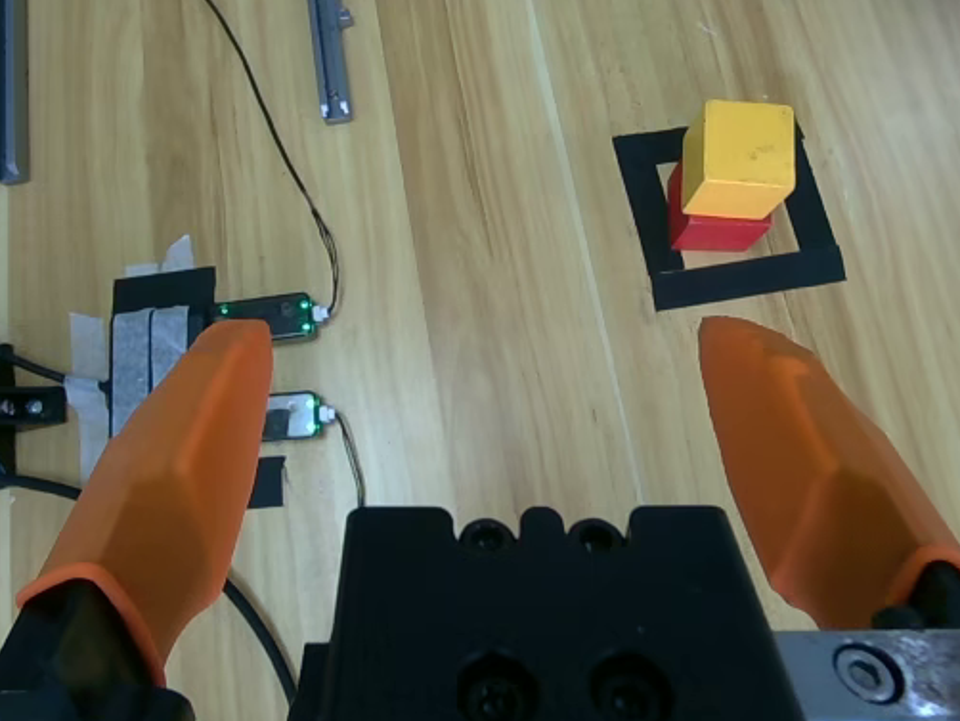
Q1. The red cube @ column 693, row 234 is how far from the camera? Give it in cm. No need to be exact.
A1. 38 cm

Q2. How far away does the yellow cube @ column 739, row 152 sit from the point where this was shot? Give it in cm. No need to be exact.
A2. 33 cm

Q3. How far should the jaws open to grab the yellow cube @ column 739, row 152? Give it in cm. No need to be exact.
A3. 5 cm

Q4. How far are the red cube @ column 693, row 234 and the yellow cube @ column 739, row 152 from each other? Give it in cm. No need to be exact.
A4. 6 cm

